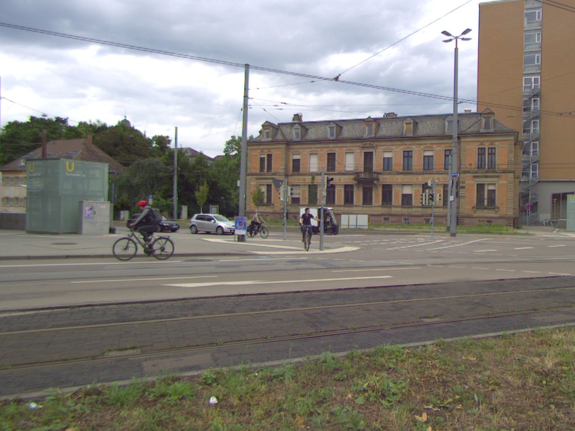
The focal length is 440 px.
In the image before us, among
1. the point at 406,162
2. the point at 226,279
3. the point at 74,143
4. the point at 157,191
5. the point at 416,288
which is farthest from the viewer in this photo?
the point at 74,143

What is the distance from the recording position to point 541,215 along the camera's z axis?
2784 inches

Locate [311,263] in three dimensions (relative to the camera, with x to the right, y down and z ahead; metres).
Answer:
(0.71, 1.33, 12.78)

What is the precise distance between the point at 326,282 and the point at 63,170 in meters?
22.3

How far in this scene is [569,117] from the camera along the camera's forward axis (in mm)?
68318

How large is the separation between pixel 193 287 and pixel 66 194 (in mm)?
21472

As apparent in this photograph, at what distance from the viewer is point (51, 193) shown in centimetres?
2674

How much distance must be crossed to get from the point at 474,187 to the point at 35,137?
251 ft

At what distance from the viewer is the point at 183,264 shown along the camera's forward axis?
12.5m

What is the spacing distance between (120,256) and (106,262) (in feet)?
5.73

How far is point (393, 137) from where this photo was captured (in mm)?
55113

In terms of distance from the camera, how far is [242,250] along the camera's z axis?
56.7 ft

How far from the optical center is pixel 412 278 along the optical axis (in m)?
9.27

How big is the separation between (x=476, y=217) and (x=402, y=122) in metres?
15.3

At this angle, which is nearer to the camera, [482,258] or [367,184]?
[482,258]

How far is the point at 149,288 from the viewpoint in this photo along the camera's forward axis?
8510 mm

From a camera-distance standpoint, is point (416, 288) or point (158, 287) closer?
point (416, 288)

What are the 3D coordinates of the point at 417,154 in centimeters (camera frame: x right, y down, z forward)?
(1630, -732, 5375)

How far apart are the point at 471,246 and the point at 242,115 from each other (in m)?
13.2

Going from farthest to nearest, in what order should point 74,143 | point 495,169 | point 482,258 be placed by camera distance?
point 74,143 → point 495,169 → point 482,258

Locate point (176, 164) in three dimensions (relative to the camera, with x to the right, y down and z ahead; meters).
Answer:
(-15.26, -6.89, 64.96)

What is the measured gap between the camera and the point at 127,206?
66.8 meters

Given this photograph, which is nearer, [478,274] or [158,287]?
[158,287]
